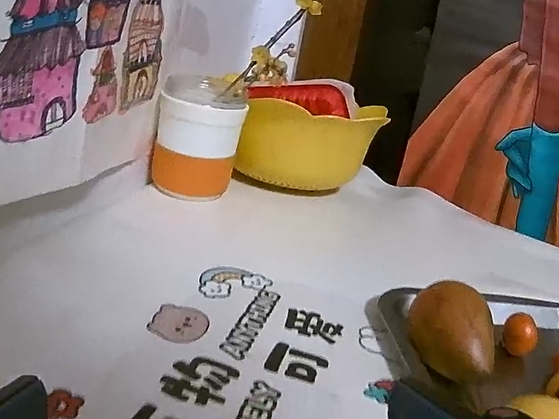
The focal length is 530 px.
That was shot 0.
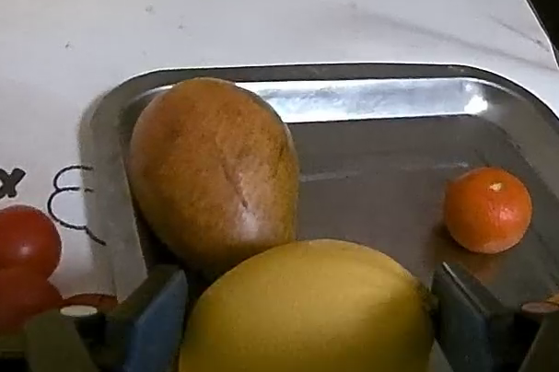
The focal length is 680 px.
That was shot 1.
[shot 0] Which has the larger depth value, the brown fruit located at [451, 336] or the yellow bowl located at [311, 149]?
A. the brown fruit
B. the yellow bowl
B. the yellow bowl
